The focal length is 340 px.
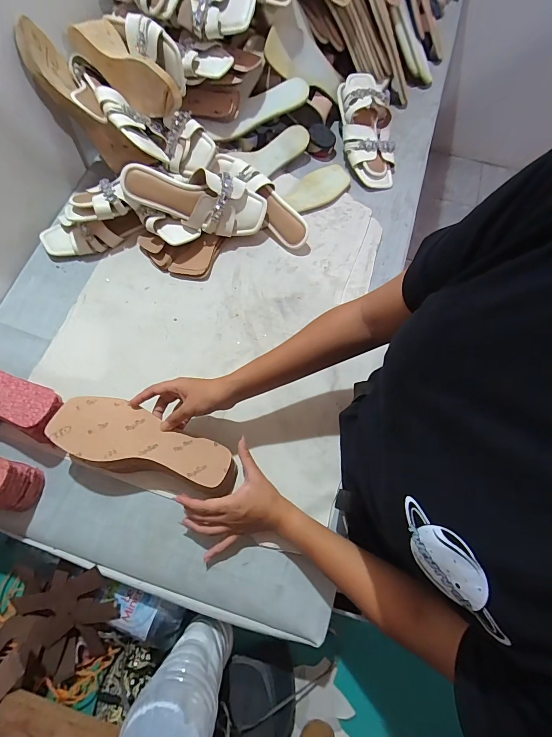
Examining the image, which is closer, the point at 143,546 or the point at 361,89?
the point at 143,546

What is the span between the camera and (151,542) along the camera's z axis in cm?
47.3

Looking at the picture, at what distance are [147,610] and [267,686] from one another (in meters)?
0.215

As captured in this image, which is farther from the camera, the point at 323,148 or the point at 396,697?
the point at 323,148

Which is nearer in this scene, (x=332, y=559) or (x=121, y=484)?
(x=332, y=559)

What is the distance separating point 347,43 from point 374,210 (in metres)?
0.342

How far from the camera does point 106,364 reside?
22.82 inches

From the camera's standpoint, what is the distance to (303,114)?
2.337 feet

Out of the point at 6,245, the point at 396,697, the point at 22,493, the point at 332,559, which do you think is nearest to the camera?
the point at 332,559

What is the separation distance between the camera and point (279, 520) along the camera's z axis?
428 mm

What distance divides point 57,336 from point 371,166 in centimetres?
68.1

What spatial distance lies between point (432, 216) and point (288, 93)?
4.093 feet

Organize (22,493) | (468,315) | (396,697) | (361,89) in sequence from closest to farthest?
(468,315)
(22,493)
(396,697)
(361,89)

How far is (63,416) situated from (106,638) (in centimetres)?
36.7

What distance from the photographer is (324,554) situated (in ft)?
1.292

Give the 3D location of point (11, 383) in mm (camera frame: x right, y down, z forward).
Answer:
(-379, 22, 482)

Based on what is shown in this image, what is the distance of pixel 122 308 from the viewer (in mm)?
610

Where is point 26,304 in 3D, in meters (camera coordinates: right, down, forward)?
(-0.452, -0.114, 0.612)

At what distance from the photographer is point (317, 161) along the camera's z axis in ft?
2.392

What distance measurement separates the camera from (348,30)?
2.187 feet

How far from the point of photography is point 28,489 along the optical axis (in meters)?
0.475

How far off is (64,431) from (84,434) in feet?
0.087

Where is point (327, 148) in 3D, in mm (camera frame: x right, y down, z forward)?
(108, -465, 722)
